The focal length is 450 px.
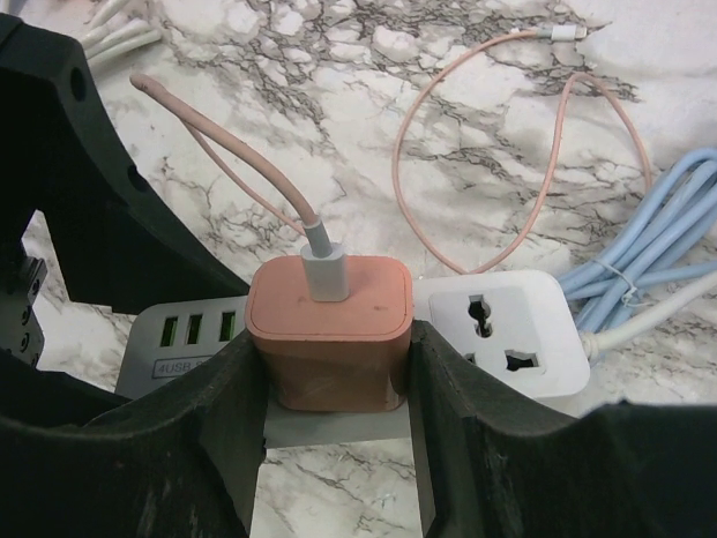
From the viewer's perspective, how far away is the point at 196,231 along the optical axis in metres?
0.34

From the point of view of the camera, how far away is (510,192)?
0.28 meters

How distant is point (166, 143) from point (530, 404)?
36.6 centimetres

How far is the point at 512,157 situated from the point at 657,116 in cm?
8.8

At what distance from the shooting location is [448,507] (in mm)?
82

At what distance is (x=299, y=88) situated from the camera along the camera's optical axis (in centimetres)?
34.3

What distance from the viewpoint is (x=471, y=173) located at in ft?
0.97

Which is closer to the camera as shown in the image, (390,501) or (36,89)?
(36,89)

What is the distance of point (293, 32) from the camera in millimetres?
354

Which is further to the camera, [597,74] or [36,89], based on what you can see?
[597,74]

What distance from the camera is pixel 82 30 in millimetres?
420

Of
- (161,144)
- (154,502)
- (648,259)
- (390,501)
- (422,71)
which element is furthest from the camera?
(161,144)

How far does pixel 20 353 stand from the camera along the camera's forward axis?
14.1 cm

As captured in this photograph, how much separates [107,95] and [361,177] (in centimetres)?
25.2

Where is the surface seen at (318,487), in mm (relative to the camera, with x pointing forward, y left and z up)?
(284, 26, -138)

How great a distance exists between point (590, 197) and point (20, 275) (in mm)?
286

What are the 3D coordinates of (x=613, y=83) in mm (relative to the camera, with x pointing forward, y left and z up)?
(280, -160, 116)

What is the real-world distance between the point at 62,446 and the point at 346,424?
107 mm

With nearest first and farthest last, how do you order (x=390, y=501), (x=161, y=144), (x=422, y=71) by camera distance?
(x=390, y=501)
(x=422, y=71)
(x=161, y=144)

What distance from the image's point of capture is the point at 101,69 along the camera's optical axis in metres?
0.40

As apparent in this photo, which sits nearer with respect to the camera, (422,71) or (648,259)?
(648,259)

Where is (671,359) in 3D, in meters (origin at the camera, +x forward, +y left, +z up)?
(0.244, -0.173, -0.050)

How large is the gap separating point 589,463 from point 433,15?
0.35 meters
